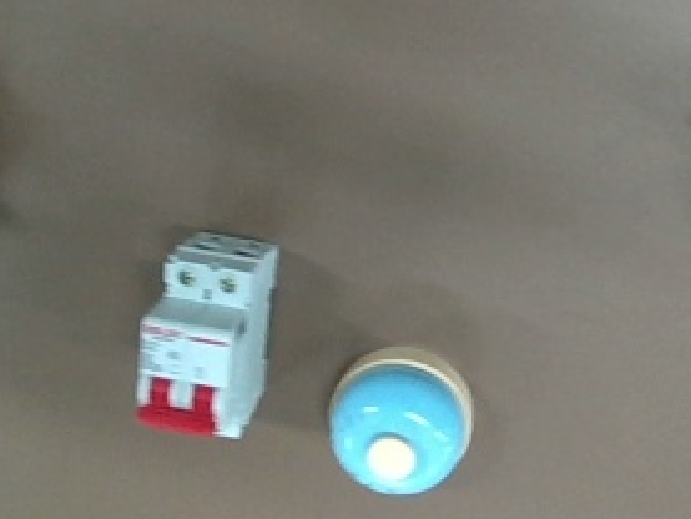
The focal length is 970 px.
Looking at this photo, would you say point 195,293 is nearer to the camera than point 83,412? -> Yes
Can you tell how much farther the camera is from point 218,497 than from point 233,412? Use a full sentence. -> With point 233,412 set to zero depth, point 218,497 sits at 7.7cm.
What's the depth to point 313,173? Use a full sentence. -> From the lens, point 313,173 is about 41.7cm away.
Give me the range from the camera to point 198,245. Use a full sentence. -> Point 198,245 appears at a camera distance of 41.8cm.
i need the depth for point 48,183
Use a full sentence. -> The photo places point 48,183 at a depth of 44.2cm.
